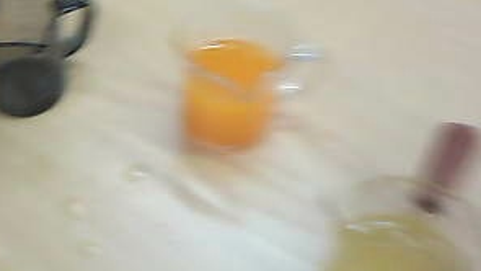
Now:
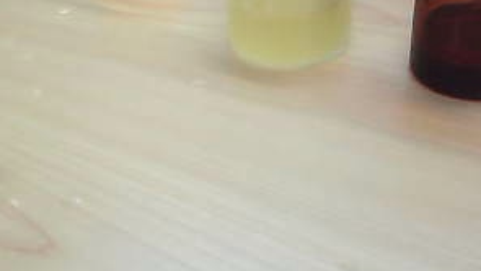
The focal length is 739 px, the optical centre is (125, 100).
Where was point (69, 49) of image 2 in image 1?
[141, 256]
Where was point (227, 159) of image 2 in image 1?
out of view
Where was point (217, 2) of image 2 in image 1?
[312, 213]
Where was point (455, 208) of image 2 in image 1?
out of view
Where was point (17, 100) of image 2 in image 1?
out of view
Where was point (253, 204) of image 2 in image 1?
out of view
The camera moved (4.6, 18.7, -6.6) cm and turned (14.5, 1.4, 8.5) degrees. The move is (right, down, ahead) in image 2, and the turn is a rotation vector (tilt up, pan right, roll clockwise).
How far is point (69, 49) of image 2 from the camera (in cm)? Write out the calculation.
Match in image 1: (141, 256)
Lens distortion: small
With the camera's turn undone = (141, 256) rotated by (-14.5, -1.4, -8.5) degrees = (163, 463)
Parallax in y = 463 - 49 = 414 px
Pixels from centre = 463 - 100 = 363 px
Depth = (focal length × move down - pixels from centre × move ahead) / parallax = (739 × 18.7 - 363 × (-6.6)) / 414 = (13819.3 - (-2395.8)) / 414 = 16215.1 / 414 = 39.2 cm
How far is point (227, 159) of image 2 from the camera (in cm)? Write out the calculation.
Match in image 1: out of view, so can't triangulate
Depth ≈ 30.7 cm
